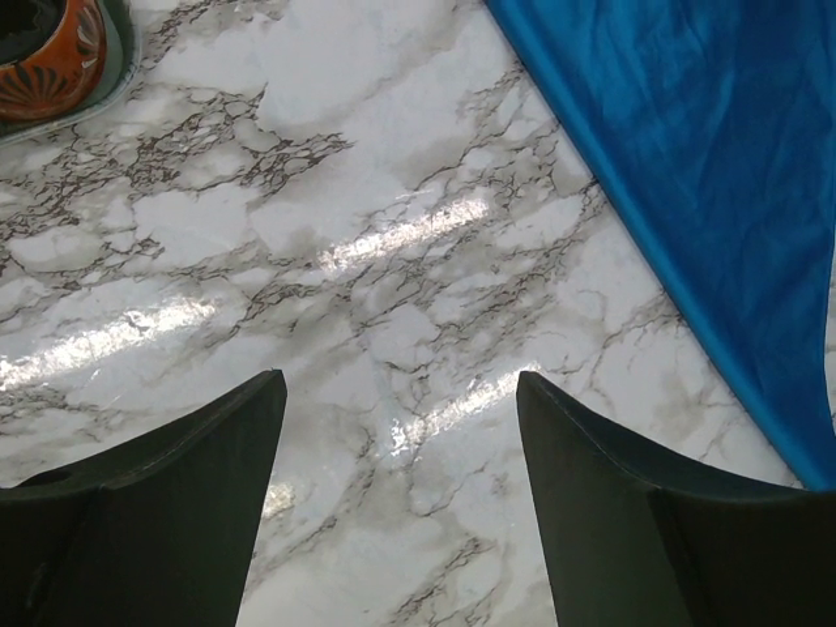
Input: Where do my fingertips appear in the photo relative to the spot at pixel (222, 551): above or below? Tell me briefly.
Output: The fingertips appear above the spot at pixel (222, 551) in the photo.
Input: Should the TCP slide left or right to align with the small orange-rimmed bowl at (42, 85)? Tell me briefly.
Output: Hmm, left.
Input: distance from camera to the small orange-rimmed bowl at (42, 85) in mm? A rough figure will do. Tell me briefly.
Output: Estimated at 216 millimeters.
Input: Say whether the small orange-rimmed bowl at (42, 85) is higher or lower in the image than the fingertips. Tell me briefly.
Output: In the image, the small orange-rimmed bowl at (42, 85) appears higher than the fingertips.
